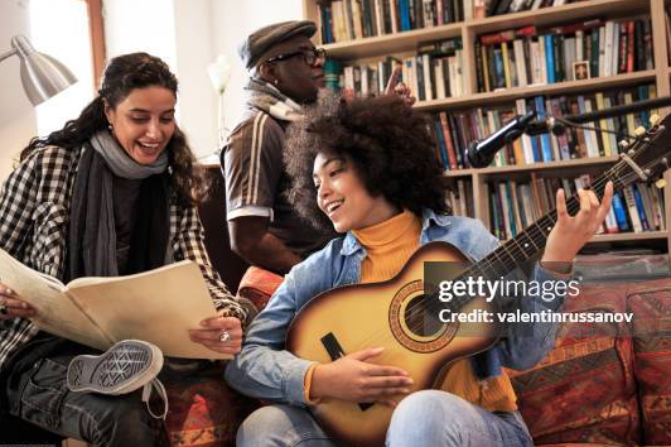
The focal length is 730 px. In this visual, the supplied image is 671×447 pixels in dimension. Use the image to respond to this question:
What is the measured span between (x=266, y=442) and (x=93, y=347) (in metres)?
0.43

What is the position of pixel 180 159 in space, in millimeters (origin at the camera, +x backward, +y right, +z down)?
(-1782, -376, -155)

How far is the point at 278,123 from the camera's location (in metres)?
2.07

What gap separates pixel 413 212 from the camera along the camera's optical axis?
1.53 meters

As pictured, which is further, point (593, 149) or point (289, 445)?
point (593, 149)

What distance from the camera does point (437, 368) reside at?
131 centimetres

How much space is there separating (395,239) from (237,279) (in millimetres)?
1062

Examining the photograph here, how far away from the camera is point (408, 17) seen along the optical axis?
339 centimetres

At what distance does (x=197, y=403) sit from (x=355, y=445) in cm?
35

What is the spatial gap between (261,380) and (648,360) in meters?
0.84

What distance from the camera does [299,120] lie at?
5.54 feet

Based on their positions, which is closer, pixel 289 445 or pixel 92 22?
pixel 289 445

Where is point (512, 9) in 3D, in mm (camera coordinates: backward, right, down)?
(-3163, 777, -937)

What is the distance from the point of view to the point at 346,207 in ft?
4.91

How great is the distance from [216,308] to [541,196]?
208 centimetres

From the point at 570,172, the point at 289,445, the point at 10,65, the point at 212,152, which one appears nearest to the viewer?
the point at 289,445

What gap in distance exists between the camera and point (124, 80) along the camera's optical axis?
5.59 ft

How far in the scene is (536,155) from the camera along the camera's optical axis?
3.15 metres

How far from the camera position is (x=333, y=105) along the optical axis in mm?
1609

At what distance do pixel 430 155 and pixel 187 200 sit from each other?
629mm

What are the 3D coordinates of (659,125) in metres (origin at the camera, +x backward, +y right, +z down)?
(-1.26, 0.57, -0.17)

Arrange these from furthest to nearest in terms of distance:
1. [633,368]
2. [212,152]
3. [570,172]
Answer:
[212,152] > [570,172] > [633,368]

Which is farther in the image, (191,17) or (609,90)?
(191,17)
